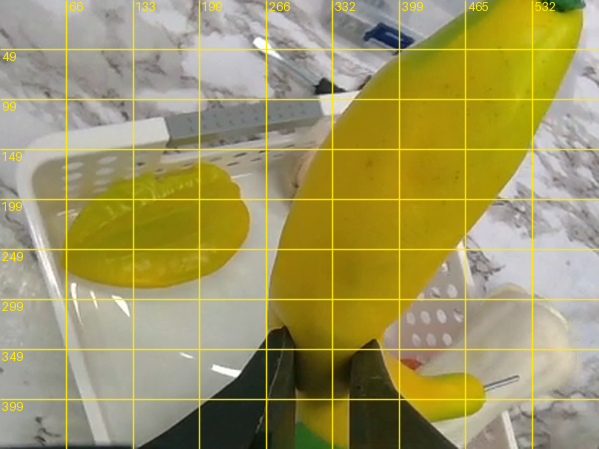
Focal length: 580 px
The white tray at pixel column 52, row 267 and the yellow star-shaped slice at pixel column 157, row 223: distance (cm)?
6.1 cm.
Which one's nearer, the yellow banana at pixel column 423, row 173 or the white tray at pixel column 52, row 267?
The yellow banana.
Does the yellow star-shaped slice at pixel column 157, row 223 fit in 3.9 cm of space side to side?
No.
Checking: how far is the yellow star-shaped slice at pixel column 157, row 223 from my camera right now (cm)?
28.5 cm.
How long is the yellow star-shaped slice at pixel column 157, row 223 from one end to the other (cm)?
9.4 cm.
